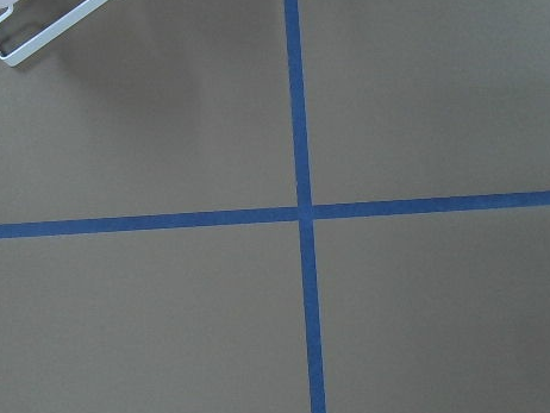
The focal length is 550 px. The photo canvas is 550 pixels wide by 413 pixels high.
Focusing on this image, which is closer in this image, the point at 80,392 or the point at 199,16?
the point at 80,392

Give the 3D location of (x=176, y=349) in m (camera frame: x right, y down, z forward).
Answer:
(-0.067, 0.098, 0.374)

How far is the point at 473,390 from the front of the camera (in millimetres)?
375

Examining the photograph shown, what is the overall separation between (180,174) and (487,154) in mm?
213

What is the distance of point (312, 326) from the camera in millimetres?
377

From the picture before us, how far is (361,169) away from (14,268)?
25.2cm

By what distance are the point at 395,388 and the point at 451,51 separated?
9.28 inches

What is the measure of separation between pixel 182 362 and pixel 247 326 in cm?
5.0

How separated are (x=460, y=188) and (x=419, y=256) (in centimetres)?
5.4

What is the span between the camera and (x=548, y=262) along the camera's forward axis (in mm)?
385

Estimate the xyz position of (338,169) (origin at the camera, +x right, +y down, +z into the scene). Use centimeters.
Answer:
(4.4, -2.6, 38.9)

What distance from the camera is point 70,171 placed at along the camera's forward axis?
38.6cm

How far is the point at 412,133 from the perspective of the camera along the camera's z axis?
39.2 cm

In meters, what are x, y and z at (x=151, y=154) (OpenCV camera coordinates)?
(-0.087, -0.037, 0.388)

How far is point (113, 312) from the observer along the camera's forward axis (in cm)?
37.6

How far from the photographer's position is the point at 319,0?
0.402 m

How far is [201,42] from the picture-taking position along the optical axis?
397mm

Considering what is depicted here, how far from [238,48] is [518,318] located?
26.7 cm

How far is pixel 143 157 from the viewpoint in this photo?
0.388 m
